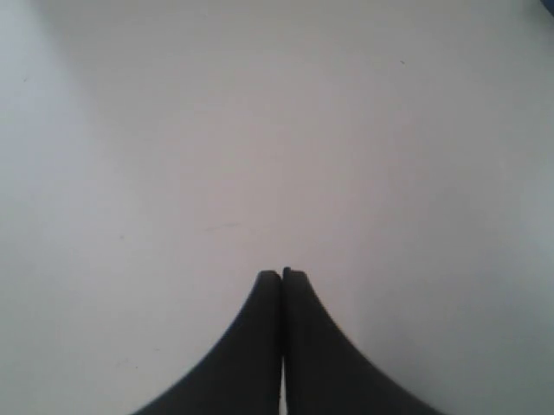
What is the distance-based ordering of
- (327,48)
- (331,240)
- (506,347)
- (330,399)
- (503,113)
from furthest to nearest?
(327,48) → (503,113) → (331,240) → (506,347) → (330,399)

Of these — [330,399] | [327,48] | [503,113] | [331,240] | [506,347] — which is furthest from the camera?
[327,48]

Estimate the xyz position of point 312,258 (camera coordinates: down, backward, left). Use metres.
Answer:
(0.043, -0.264, -0.022)

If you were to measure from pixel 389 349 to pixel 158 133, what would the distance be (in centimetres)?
24.3

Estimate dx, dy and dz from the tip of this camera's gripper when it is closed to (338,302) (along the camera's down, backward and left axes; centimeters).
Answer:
(3.2, -12.1, -3.4)

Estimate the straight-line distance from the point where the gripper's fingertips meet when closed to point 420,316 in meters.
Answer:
0.14

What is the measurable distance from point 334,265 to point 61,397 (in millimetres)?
159

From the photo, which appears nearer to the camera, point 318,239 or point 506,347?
point 506,347

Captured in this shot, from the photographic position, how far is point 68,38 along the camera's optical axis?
46.3 cm

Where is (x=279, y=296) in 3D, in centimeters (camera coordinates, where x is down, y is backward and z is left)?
(2.5, -9.9, -0.1)

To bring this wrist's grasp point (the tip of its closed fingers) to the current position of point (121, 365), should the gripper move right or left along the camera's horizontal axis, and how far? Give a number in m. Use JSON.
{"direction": "left", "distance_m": 0.082}

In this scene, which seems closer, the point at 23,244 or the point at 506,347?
the point at 506,347

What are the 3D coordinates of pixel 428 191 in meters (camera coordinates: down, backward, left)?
(0.002, -0.293, -0.105)

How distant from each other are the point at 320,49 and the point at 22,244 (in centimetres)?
30.2

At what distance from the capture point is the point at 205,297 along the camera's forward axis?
249mm

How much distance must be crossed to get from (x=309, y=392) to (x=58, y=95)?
0.40m

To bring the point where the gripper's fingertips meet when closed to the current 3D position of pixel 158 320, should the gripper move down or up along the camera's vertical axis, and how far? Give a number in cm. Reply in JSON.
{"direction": "down", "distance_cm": 4.2}

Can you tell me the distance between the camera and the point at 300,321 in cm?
8.8

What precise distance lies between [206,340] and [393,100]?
0.793 feet

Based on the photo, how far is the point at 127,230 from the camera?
29.2 centimetres

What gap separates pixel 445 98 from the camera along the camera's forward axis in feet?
1.15

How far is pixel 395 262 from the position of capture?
256 mm

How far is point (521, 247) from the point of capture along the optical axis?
256 millimetres

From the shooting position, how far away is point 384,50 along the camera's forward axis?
40.5 cm

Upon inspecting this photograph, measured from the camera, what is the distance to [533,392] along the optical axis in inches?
7.83

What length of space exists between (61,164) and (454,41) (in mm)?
365

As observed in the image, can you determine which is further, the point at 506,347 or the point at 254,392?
the point at 506,347
